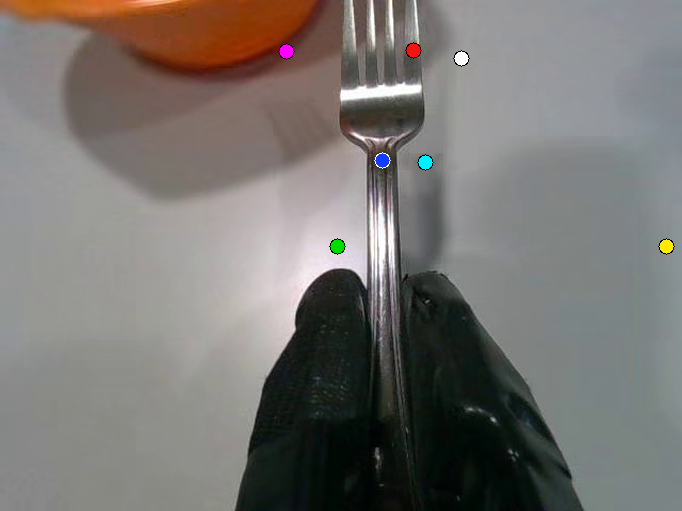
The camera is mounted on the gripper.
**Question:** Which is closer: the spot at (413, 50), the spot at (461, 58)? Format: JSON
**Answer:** {"estimate": "spot at (413, 50)"}

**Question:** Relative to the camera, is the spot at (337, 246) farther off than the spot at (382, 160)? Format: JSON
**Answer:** {"estimate": true}

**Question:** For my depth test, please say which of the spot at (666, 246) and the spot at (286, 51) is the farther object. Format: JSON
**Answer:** {"estimate": "spot at (286, 51)"}

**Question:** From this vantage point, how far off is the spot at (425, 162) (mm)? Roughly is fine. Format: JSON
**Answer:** {"estimate_mm": 163}

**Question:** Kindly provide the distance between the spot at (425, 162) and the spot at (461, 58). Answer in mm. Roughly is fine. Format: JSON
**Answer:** {"estimate_mm": 62}

